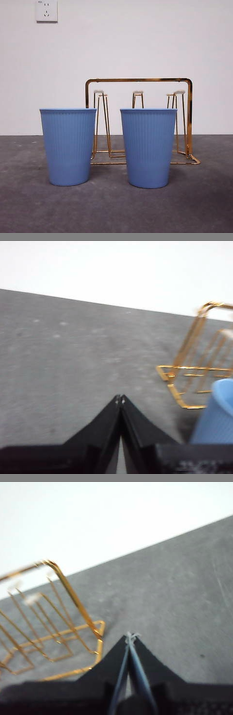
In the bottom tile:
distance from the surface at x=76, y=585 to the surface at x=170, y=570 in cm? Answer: ~30.7 centimetres
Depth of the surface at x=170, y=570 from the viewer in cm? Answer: ~53.6 centimetres
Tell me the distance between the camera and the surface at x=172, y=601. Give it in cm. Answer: ~42.6 centimetres
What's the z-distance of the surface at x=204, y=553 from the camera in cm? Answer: ~54.0 centimetres
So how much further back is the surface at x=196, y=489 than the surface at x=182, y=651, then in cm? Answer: ~33.5 centimetres
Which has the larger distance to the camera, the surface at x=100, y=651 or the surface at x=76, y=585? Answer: the surface at x=76, y=585
